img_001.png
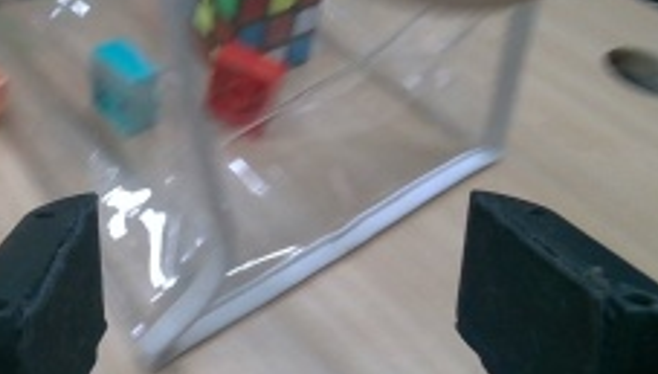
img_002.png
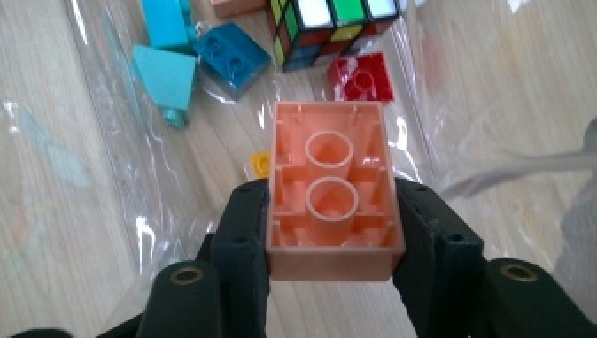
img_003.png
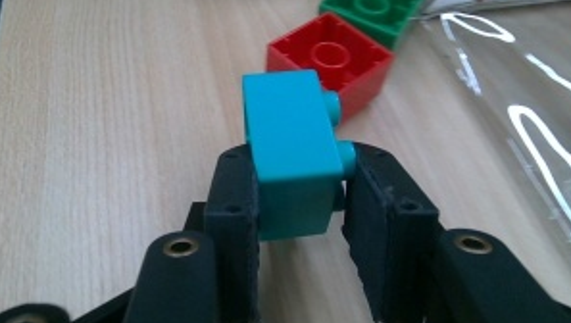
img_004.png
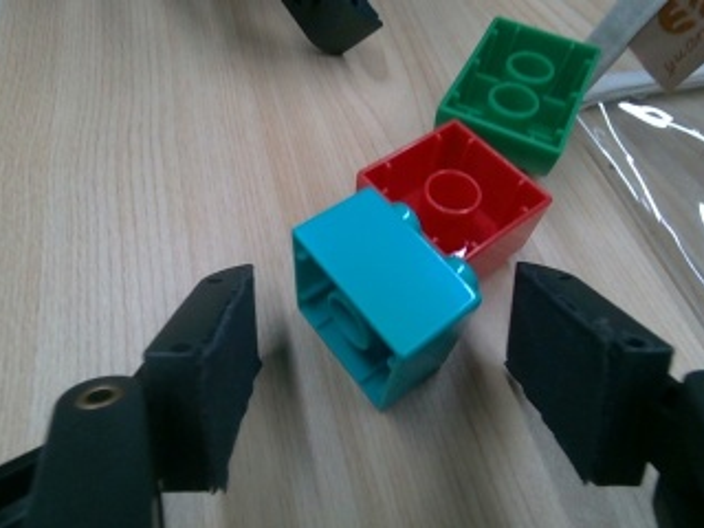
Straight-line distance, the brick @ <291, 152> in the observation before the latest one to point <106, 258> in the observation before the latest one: 68 millimeters.
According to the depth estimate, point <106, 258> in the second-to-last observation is 118 millimeters from the camera.
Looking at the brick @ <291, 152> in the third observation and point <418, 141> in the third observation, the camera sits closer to the brick @ <291, 152> in the third observation.
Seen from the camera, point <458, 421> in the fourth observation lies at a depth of 102 millimeters.
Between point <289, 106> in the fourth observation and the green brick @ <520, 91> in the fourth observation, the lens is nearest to the green brick @ <520, 91> in the fourth observation.
